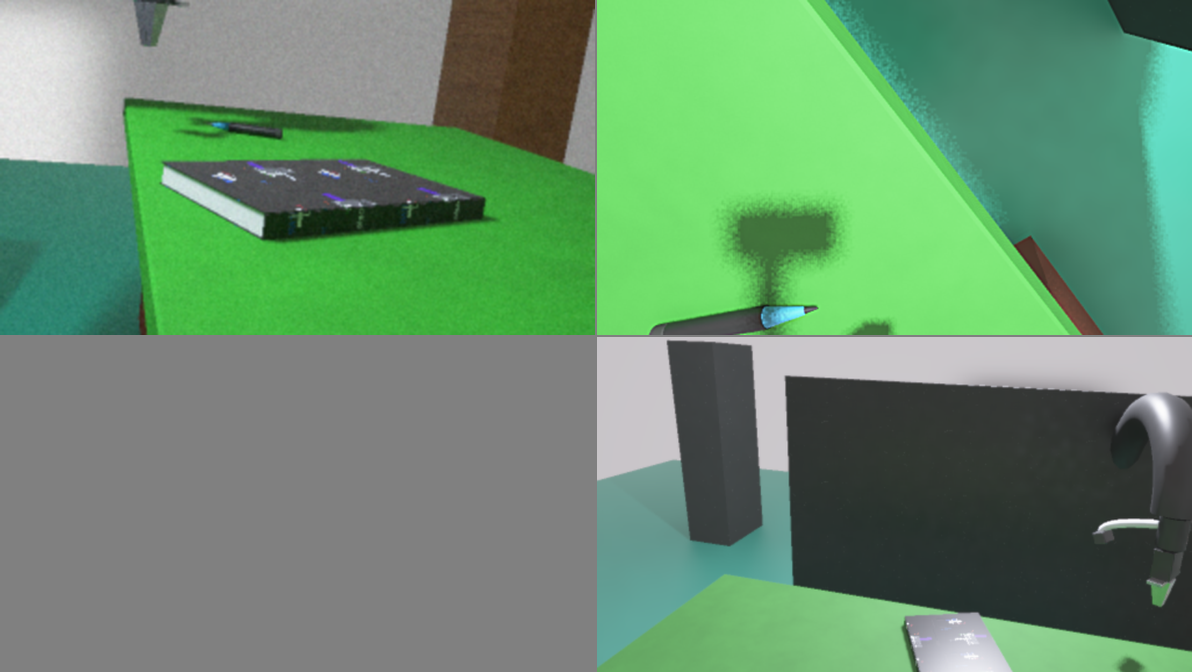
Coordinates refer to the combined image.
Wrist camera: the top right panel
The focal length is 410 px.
Between pixel 922,163 and the marker located at 723,325, which is further from where the shot was taken?

Of the marker located at 723,325 and pixel 922,163, the more distant from the viewpoint is the marker located at 723,325.

Can you see whether pixel 668,213 or pixel 1034,253 is farther from the camera?

Seen from the camera, of pixel 668,213 and pixel 1034,253 the further one is pixel 1034,253.

Distance of pixel 685,241 from the lens (meters)?

Pixel 685,241 is at a depth of 0.224 metres.

What's the z-distance of pixel 993,283 from the camera (meters)?

The camera sees pixel 993,283 at a depth of 0.217 metres.

Estimate depth: pixel 1078,155. (in meters)

The camera depth at pixel 1078,155 is 1.163 metres.

At what distance from the camera does pixel 900,133 appear (meters)?

Measured from the camera, pixel 900,133 is 0.188 metres away.

